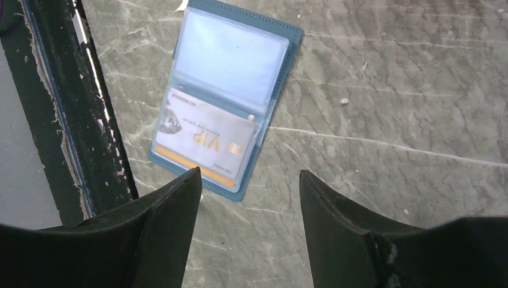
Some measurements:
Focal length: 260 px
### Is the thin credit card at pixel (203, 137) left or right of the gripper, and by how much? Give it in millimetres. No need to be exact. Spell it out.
Left: forty-four millimetres.

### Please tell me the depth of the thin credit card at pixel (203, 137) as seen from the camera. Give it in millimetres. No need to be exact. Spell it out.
Two hundred thirty-six millimetres.

